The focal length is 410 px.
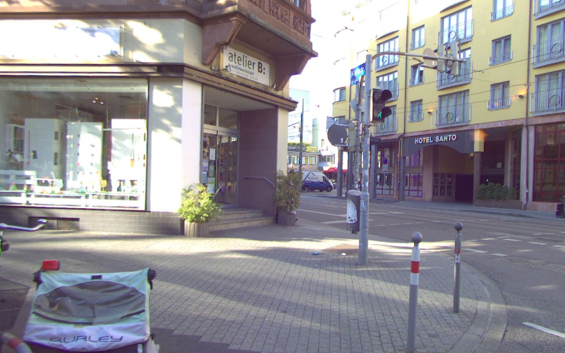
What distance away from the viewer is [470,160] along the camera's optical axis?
3487 cm

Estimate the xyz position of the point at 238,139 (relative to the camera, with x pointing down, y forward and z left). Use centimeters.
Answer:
(-104, 1231, 129)

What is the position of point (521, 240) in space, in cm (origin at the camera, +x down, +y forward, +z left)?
(161, 1045, -624)

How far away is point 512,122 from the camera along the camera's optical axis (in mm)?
24293

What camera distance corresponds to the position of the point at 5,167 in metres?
10.4

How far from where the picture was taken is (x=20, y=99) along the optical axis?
1081 centimetres

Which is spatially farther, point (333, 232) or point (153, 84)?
point (333, 232)

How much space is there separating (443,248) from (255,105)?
6144 mm

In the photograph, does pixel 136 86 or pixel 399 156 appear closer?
pixel 136 86

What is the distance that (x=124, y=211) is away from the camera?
8.88 metres

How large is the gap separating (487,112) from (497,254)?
798 inches

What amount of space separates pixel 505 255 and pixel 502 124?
19795 millimetres

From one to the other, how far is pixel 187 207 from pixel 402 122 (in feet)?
88.5

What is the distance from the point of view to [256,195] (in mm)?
11991

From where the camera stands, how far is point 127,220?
8.86 meters

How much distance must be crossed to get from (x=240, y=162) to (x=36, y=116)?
5.56 m

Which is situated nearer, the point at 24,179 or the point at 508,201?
the point at 24,179

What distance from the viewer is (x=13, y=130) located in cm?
1043

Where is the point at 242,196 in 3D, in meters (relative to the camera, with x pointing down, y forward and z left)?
(0.57, 12.23, 1.16)

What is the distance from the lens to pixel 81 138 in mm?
9956

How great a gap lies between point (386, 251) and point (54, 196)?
24.3 ft

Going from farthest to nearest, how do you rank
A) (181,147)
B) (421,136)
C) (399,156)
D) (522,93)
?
(399,156) → (421,136) → (522,93) → (181,147)

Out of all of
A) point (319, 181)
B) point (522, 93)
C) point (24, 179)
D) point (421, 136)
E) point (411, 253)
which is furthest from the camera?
point (319, 181)
